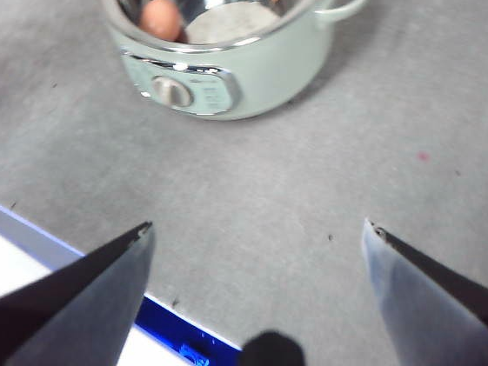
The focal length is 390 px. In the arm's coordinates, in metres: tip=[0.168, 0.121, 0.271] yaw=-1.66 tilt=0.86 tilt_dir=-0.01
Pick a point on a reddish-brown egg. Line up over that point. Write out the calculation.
Reddish-brown egg: at (161, 19)
Going straight down, the gripper lands at: (285, 313)
Offset right in the picture ≈ -0.125 m
Offset up in the picture ≈ 0.280 m
Picture right, in the arm's axes = (cos(yaw), sin(yaw)) = (cos(-1.66), sin(-1.66)) = (-0.089, -0.996)
Picture up, in the arm's axes = (-sin(yaw), cos(yaw)) = (0.996, -0.089)
Move = offset right × picture right + offset up × picture up = -0.125 × (-0.089, -0.996) + 0.280 × (0.996, -0.089) = (0.290, 0.100) m
New position = tip + move = (0.168, 0.121) + (0.290, 0.100) = (0.458, 0.221) m
Length of the move = √(0.290² + 0.100²) = 0.307 m
Lined up to begin with (within 0.02 m)? 0.307 ≥ 0.02, so no
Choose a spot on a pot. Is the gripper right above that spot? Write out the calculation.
Pot: at (225, 27)
Going straight down, the gripper lands at: (285, 313)
Offset right in the picture ≈ -0.066 m
Offset up in the picture ≈ 0.315 m
Picture right, in the arm's axes = (cos(yaw), sin(yaw)) = (cos(-1.66), sin(-1.66)) = (-0.089, -0.996)
Picture up, in the arm's axes = (-sin(yaw), cos(yaw)) = (0.996, -0.089)
Move = offset right × picture right + offset up × picture up = -0.066 × (-0.089, -0.996) + 0.315 × (0.996, -0.089) = (0.320, 0.038) m
New position = tip + move = (0.168, 0.121) + (0.320, 0.038) = (0.488, 0.159) m
Length of the move = √(0.320² + 0.038²) = 0.322 m
Lined up (within 0.02 m)? 0.322 ≥ 0.02, so no
